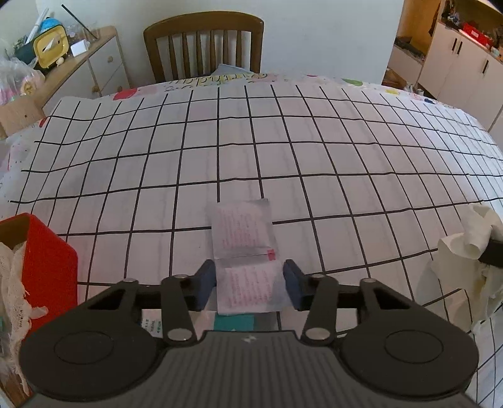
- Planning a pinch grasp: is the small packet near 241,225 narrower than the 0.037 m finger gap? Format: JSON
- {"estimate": false}
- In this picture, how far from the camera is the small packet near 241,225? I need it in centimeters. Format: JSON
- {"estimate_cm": 19.0}
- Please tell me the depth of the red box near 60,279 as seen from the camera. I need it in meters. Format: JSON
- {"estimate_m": 0.134}
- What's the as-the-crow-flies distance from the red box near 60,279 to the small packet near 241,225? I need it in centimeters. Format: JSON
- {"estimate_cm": 15.9}
